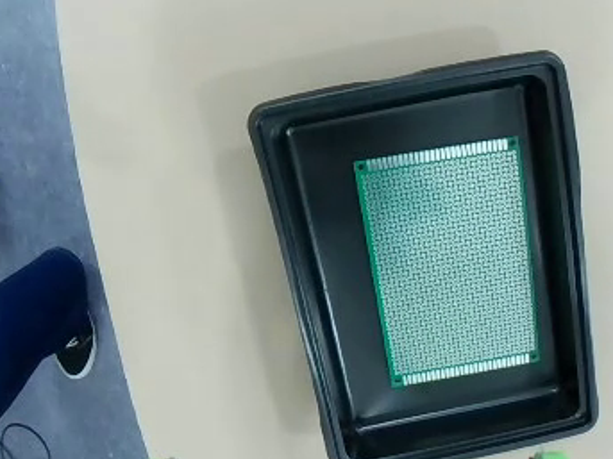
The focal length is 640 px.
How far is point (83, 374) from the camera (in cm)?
121.7
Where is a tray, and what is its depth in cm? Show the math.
Location: (295, 283)
Opposite edges: (292, 294), (583, 238)
Apparent size = sqrt((583 - 292)^2 + (294 - 238)^2) = 296 px
Physical size ≈ 13.4 cm
Distance = focal length * physical size / apparent size = 640 * 13.4 / 296 = 29.0 cm
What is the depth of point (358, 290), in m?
0.32
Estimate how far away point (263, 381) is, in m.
0.33
